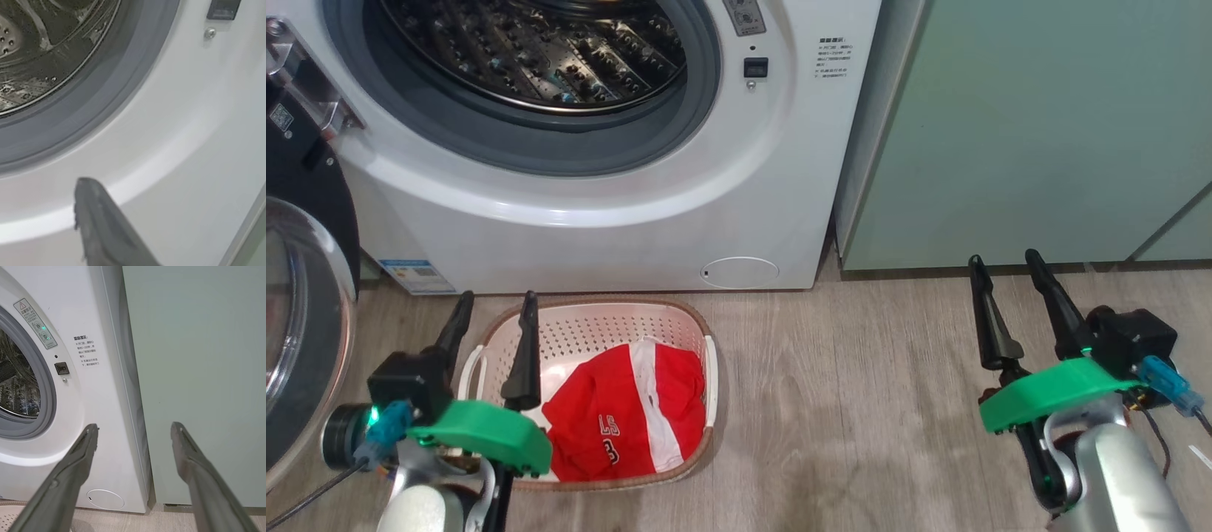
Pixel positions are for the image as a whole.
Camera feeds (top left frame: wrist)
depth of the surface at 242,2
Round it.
36 centimeters.

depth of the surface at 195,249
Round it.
52 centimeters.

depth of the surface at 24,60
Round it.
74 centimeters.

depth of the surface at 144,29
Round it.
35 centimeters.

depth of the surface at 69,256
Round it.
47 centimeters.

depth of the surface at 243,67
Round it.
39 centimeters.

